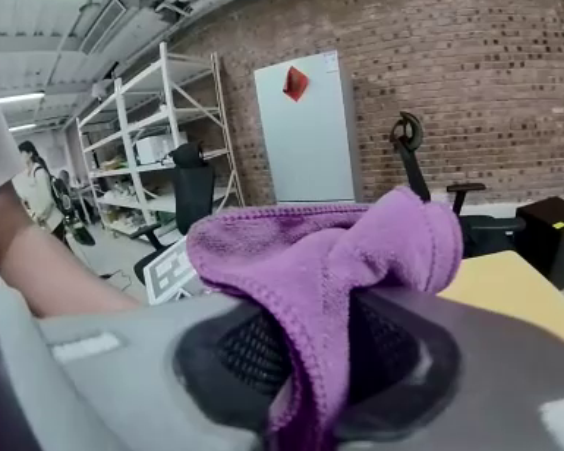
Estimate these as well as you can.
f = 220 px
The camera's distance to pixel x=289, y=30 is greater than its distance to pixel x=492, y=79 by 43.5 centimetres.
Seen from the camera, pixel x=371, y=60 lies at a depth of 108.7 centimetres.
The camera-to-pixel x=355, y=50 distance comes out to 109.9 centimetres.
